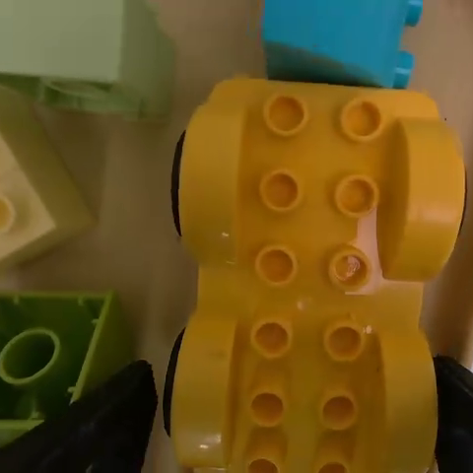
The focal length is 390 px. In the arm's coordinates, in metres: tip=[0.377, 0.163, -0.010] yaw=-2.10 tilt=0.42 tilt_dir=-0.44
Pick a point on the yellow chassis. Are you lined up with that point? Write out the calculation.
Yellow chassis: pixel (310, 257)
Where the gripper would land: (291, 379)
Error right in the picture ≈ 0.005 m
Error up in the picture ≈ 0.032 m
Picture right, in the arm's axes = (cos(yaw), sin(yaw)) = (cos(-2.10), sin(-2.10)) = (-0.505, -0.863)
Picture up, in the arm's axes = (-sin(yaw), cos(yaw)) = (0.863, -0.505)
Move = error right × picture right + error up × picture up = 0.005 × (-0.505, -0.863) + 0.032 × (0.863, -0.505) = (0.025, -0.020) m
New position = tip + move = (0.377, 0.163) + (0.025, -0.020) = (0.402, 0.143) m
Distance to move = √(0.025² + (-0.020)²) = 0.032 m
Lined up (within 0.02 m)? 0.032 ≥ 0.02, so no
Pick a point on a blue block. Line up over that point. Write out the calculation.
Blue block: pixel (329, 40)
Where the gripper would land: (291, 379)
Error right in the picture ≈ 0.009 m
Error up in the picture ≈ 0.075 m
Picture right, in the arm's axes = (cos(yaw), sin(yaw)) = (cos(-2.10), sin(-2.10)) = (-0.505, -0.863)
Picture up, in the arm's axes = (-sin(yaw), cos(yaw)) = (0.863, -0.505)
Move = error right × picture right + error up × picture up = 0.009 × (-0.505, -0.863) + 0.075 × (0.863, -0.505) = (0.060, -0.046) m
New position = tip + move = (0.377, 0.163) + (0.060, -0.046) = (0.437, 0.117) m
Distance to move = √(0.060² + (-0.046)²) = 0.076 m
Lined up before moving (within 0.02 m)? 0.076 ≥ 0.02, so no
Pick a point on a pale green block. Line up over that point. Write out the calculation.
Pale green block: pixel (44, 40)
Where the gripper would land: (291, 379)
Error right in the picture ≈ -0.045 m
Error up in the picture ≈ 0.073 m
Picture right, in the arm's axes = (cos(yaw), sin(yaw)) = (cos(-2.10), sin(-2.10)) = (-0.505, -0.863)
Picture up, in the arm's axes = (-sin(yaw), cos(yaw)) = (0.863, -0.505)
Move = error right × picture right + error up × picture up = -0.045 × (-0.505, -0.863) + 0.073 × (0.863, -0.505) = (0.086, 0.002) m
New position = tip + move = (0.377, 0.163) + (0.086, 0.002) = (0.463, 0.165) m
Distance to move = √(0.086² + 0.002²) = 0.086 m
Lined up before moving (within 0.02 m)? 0.086 ≥ 0.02, so no
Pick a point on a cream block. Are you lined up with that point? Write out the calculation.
Cream block: pixel (26, 188)
Where the gripper would land: (291, 379)
Error right in the picture ≈ -0.059 m
Error up in the picture ≈ 0.047 m
Picture right, in the arm's axes = (cos(yaw), sin(yaw)) = (cos(-2.10), sin(-2.10)) = (-0.505, -0.863)
Picture up, in the arm's axes = (-sin(yaw), cos(yaw)) = (0.863, -0.505)
Move = error right × picture right + error up × picture up = -0.059 × (-0.505, -0.863) + 0.047 × (0.863, -0.505) = (0.070, 0.027) m
New position = tip + move = (0.377, 0.163) + (0.070, 0.027) = (0.447, 0.190) m
Distance to move = √(0.070² + 0.027²) = 0.075 m
Lined up (within 0.02 m)? 0.075 ≥ 0.02, so no
